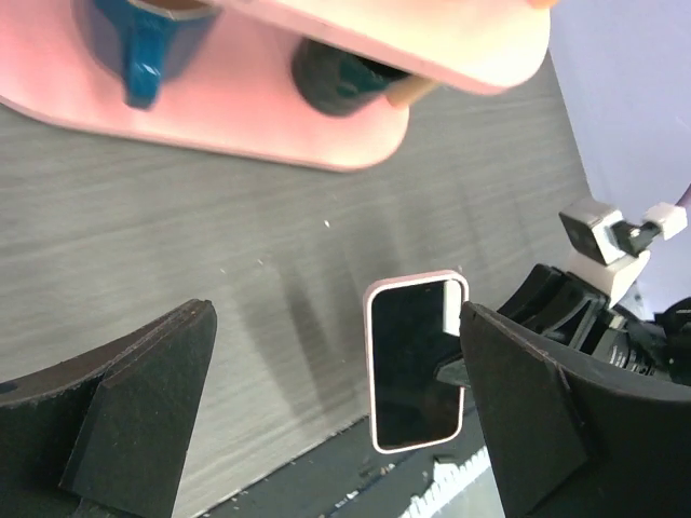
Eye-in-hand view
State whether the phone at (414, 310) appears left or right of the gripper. right
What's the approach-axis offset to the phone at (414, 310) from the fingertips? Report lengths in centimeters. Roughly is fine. roughly 8 centimeters
